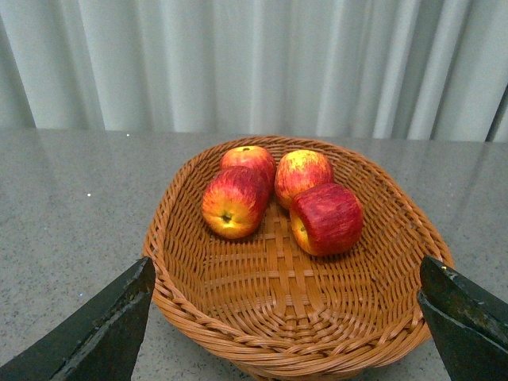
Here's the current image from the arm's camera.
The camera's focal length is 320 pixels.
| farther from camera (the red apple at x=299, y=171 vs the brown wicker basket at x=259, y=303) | the red apple |
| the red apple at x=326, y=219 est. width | 6.8 centimeters |
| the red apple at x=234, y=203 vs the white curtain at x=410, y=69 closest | the red apple |
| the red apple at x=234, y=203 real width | 6.4 centimeters |
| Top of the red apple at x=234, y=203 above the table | 7.9 centimeters |
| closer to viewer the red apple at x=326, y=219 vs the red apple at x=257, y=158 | the red apple at x=326, y=219 |
